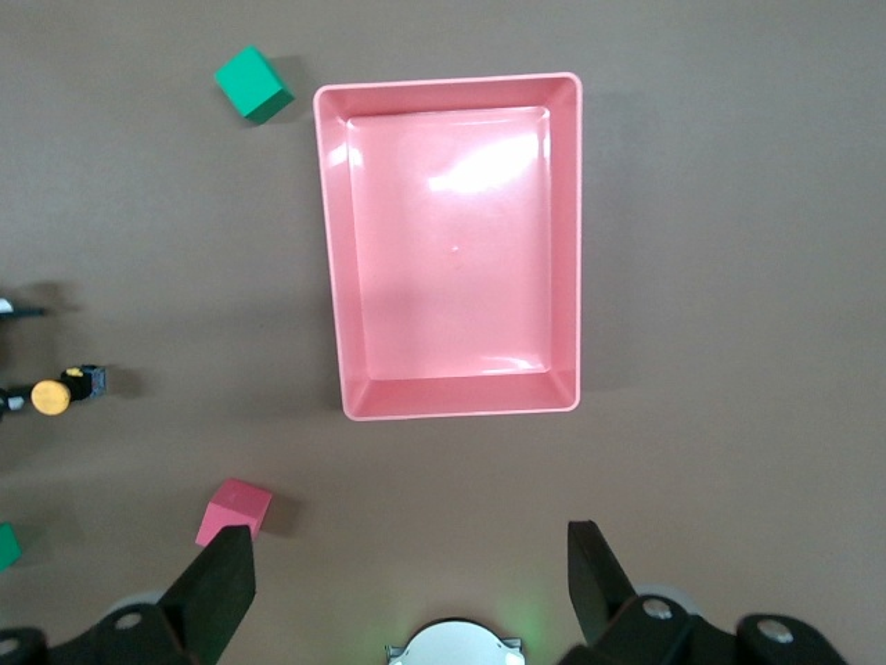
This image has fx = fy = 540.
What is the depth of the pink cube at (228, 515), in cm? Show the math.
Actual size: about 6.4 cm
Edge pixels: (208, 508), (260, 527)
Size in pixels = sqrt((260 - 208)^2 + (527 - 508)^2) = 55 px
Distance from the camera = focal length * actual size / size in pixels = 540 * 6.4 / 55 = 62.8 cm
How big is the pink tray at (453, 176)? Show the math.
Actual size: about 32.5 cm
Edge pixels: (446, 80), (463, 415)
Size in pixels = sqrt((463 - 446)^2 + (415 - 80)^2) = 335 px
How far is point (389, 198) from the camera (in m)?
0.59
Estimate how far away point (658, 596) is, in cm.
10.7
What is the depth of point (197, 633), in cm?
11.6
